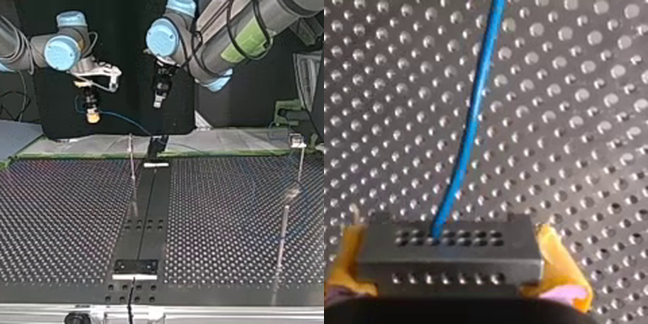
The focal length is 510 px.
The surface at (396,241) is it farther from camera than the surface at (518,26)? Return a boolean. false
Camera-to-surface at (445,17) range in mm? 382 millimeters
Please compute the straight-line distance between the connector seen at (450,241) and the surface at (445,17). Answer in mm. 291 millimeters
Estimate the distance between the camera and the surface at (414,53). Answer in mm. 398 millimeters
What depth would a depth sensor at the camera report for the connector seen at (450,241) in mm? 120 millimeters
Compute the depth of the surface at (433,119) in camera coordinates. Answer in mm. 411 millimeters
